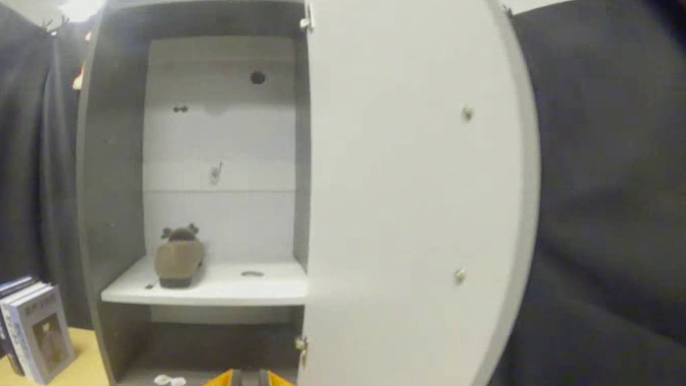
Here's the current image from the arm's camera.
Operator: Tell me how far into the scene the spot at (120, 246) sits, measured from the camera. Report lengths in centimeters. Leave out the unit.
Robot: 48
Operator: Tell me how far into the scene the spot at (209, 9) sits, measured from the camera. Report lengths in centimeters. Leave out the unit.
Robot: 49
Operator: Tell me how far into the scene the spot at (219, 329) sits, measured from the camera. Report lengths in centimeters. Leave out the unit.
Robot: 67
